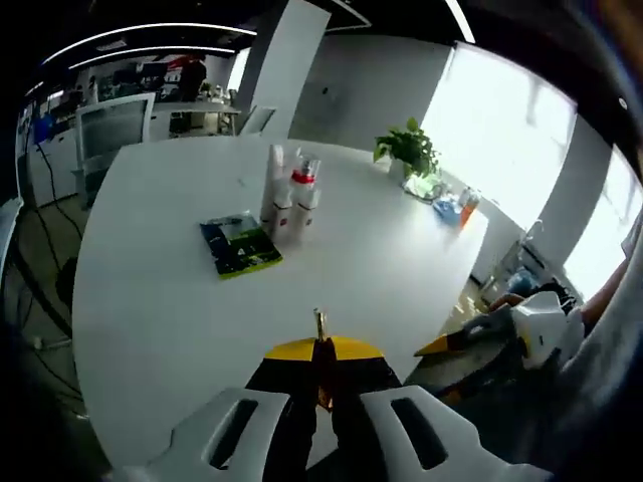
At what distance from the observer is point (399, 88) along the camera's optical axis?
213.0 centimetres

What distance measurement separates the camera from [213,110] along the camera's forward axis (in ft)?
5.74

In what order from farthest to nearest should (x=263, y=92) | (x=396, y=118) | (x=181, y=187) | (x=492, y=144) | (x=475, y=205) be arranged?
1. (x=396, y=118)
2. (x=263, y=92)
3. (x=492, y=144)
4. (x=475, y=205)
5. (x=181, y=187)

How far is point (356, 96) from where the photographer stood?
8.326 ft

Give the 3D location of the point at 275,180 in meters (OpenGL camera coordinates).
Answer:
(-0.084, 0.102, -0.340)

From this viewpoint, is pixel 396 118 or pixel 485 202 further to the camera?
pixel 396 118

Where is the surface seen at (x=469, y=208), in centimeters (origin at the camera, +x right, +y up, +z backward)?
(74.2, 16.8, -91.0)

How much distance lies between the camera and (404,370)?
0.26 m

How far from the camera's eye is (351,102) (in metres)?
2.62

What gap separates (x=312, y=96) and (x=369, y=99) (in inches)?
42.07

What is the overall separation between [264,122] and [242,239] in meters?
1.73

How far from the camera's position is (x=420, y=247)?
1.918 feet

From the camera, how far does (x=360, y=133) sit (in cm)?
270.7

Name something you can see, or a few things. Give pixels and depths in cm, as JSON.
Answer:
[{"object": "red cap", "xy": [301, 178], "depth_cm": 37.2}, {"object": "potted plant", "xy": [408, 150], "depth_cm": 103.4}, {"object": "green-and-black sachet", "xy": [239, 243], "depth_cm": 36.3}, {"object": "round white table", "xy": [161, 310], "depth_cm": 21.3}]

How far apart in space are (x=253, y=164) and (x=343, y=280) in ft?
1.79

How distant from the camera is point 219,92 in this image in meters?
3.59

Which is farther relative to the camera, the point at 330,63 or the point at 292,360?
the point at 330,63

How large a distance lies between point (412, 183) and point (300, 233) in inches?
35.54
